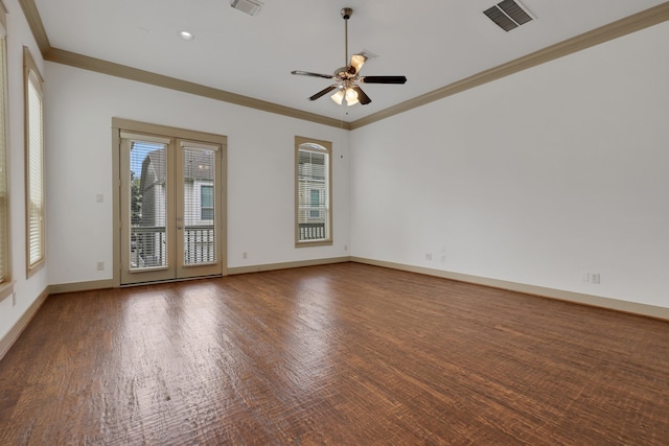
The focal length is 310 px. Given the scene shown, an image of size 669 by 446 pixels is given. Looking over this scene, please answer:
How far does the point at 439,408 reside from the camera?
1.75 meters

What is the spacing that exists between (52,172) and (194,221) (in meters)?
1.94

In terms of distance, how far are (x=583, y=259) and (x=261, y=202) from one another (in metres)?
5.16

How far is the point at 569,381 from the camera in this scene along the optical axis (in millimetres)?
2043

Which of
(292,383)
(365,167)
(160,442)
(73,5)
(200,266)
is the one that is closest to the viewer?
(160,442)

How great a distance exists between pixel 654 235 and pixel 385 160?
4262 mm

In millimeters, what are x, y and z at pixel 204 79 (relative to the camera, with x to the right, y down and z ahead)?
(-2145, -2360, 5070)

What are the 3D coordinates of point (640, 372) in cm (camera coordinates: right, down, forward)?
(216, 106, 217)

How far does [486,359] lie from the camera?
236 centimetres

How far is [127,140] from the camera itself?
4707 mm

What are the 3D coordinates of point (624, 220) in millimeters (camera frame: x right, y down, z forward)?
(3339, -24, 3541)

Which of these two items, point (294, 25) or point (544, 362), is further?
point (294, 25)

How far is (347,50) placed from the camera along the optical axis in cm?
416

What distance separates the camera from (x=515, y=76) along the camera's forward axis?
445 centimetres

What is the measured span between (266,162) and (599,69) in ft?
17.1

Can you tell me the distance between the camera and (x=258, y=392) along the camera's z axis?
192 cm

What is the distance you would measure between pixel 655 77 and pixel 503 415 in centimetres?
402

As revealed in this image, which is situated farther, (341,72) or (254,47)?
(254,47)

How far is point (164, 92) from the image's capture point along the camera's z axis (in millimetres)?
5012

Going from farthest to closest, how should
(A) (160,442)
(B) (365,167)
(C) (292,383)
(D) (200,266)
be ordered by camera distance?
(B) (365,167)
(D) (200,266)
(C) (292,383)
(A) (160,442)

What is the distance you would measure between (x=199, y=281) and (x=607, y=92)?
6.26 metres

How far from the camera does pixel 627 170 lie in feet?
11.5

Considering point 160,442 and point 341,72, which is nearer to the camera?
point 160,442
